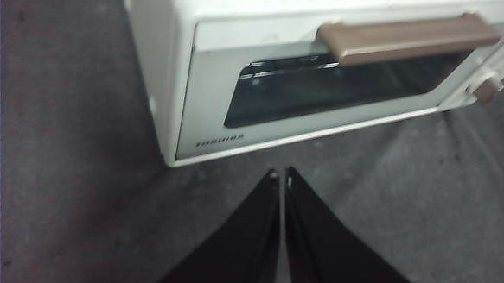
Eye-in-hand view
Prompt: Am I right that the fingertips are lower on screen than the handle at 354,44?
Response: Yes.

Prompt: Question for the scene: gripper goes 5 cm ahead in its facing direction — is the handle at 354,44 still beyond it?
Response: yes

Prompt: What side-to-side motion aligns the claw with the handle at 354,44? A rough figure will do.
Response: Approximately 4 cm right.

